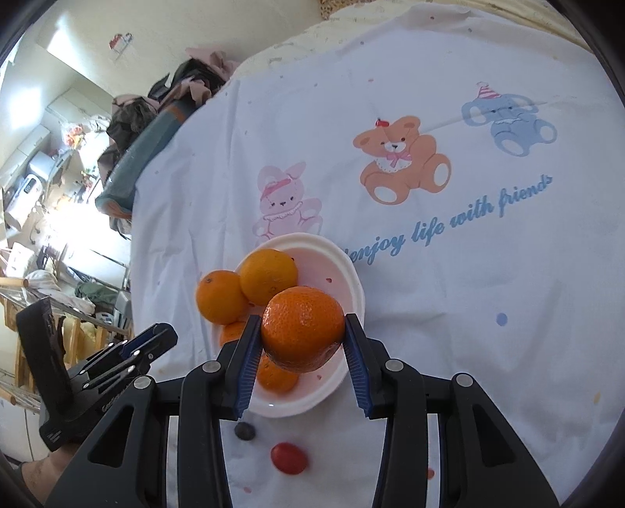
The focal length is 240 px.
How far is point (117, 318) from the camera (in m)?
1.64
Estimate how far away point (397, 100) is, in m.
0.27
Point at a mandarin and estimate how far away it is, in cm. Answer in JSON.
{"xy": [302, 328], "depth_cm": 10.2}
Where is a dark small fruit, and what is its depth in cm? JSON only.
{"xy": [246, 433], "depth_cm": 20.7}
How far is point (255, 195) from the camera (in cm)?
36.2
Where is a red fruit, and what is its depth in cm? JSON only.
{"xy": [289, 459], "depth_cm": 16.5}
